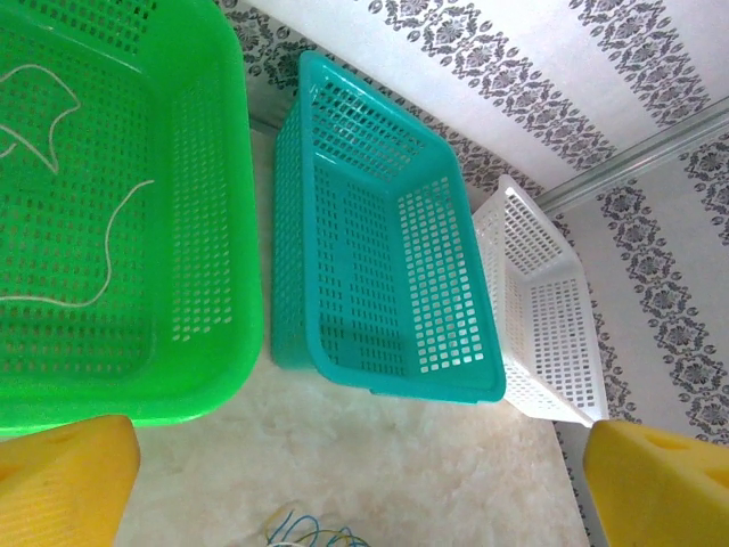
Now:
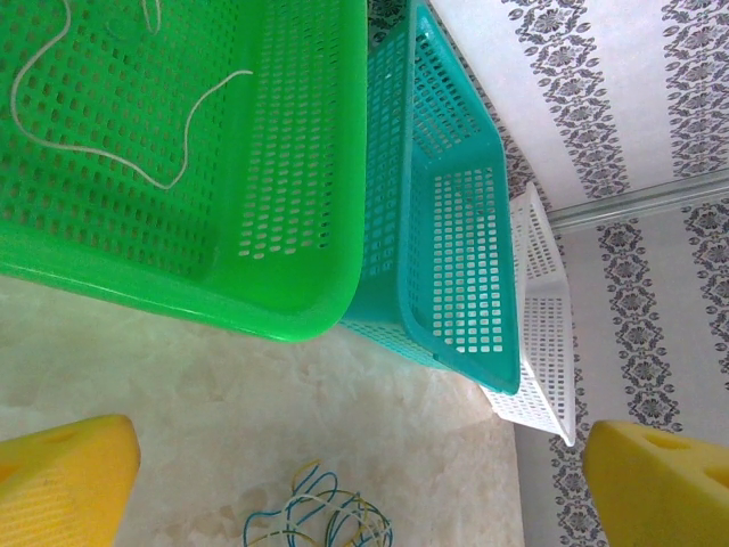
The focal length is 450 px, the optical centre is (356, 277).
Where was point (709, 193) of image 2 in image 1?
[704, 133]
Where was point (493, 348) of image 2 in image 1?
[475, 356]
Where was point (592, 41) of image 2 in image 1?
[502, 34]
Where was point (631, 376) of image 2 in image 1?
[667, 344]
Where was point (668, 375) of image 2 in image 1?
[705, 335]
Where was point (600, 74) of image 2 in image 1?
[527, 60]
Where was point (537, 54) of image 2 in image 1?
[453, 61]
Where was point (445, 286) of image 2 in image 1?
[422, 304]
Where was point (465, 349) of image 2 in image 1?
[449, 363]
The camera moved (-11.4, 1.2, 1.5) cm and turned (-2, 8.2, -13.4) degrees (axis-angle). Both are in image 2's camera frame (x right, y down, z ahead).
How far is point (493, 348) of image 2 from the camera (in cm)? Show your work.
In image 1: (475, 356)
Lens distortion: small
Without the rotation = (475, 356) rotated by (2, -8.2, 13.4) degrees = (389, 356)
Shift in x = 389 - 493 = -104 px
Pixels from centre = 389 - 356 = 33 px
Depth = (focal length · move right - pixels from centre · move ahead) / shift = (450 · (-11.4) - 33 · 1.5) / (-104) = (-5130 - 49.5) / (-104) = -5179.5 / (-104) = 49.8 cm
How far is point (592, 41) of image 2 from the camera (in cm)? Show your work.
In image 1: (502, 34)
Lens distortion: small
Without the rotation = (502, 34) rotated by (2, -8.2, 13.4) degrees = (488, 57)
Shift in x = 488 - 592 = -104 px
Pixels from centre = 488 - 356 = 132 px
Depth = (focal length · move right - pixels from centre · move ahead) / shift = (450 · (-11.4) - 132 · 1.5) / (-104) = (-5130 - 198) / (-104) = -5328 / (-104) = 51.2 cm
